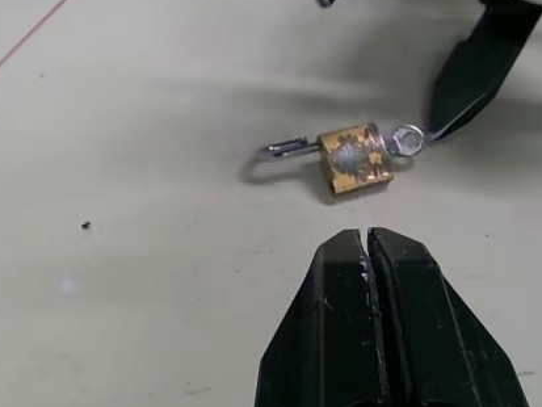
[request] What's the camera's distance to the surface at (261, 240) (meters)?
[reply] 0.177 meters, roughly.
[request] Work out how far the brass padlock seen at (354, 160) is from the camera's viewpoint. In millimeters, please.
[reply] The camera is 181 millimeters from the brass padlock seen at (354, 160).
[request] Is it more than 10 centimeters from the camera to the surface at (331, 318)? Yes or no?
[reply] no
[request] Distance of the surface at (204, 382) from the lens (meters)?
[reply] Estimated at 0.147 meters.
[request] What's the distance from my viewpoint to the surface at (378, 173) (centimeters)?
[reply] It's roughly 18.0 centimeters from the lens.
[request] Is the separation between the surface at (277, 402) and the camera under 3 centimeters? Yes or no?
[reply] no
